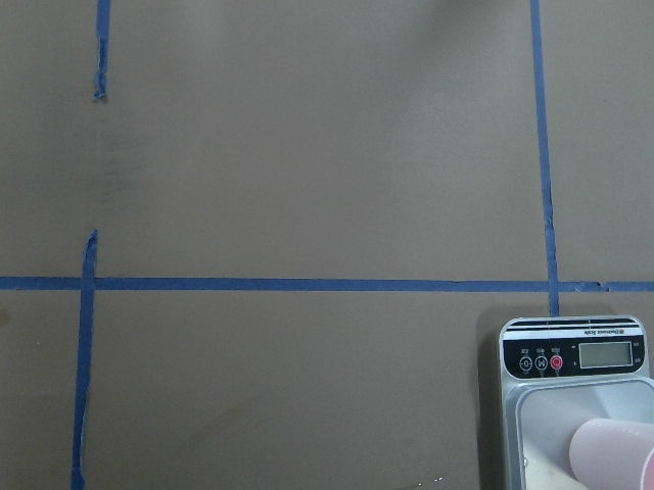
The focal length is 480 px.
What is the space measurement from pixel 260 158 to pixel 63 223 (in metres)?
0.16

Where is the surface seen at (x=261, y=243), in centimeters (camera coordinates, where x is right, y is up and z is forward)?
(-5.5, 0.4, 39.2)

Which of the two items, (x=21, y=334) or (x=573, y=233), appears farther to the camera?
(x=573, y=233)

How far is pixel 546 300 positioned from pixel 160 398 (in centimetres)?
34.3

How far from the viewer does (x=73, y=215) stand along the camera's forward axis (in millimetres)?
367

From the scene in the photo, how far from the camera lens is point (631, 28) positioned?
1.602ft

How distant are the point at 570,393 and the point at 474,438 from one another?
0.09 metres

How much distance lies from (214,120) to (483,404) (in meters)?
0.34

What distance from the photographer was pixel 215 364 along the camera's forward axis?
14.76 inches

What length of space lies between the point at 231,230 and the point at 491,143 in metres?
0.25

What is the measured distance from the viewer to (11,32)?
14.66 inches

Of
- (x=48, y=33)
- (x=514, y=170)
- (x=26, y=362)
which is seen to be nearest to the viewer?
(x=26, y=362)

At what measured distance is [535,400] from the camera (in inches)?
15.32

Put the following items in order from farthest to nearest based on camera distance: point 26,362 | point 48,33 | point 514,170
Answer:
point 514,170 → point 48,33 → point 26,362

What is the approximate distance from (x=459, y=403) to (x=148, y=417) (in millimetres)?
254

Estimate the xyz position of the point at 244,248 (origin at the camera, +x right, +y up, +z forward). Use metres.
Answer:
(-0.068, -0.001, 0.389)

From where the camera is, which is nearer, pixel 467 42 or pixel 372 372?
pixel 372 372

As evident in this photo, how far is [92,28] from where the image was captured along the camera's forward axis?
0.39 m

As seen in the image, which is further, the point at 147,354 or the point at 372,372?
the point at 372,372

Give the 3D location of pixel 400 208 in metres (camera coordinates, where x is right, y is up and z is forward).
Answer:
(0.064, 0.034, 0.419)

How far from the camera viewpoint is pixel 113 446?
355mm

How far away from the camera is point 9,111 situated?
0.37 meters

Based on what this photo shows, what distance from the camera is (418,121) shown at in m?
0.43
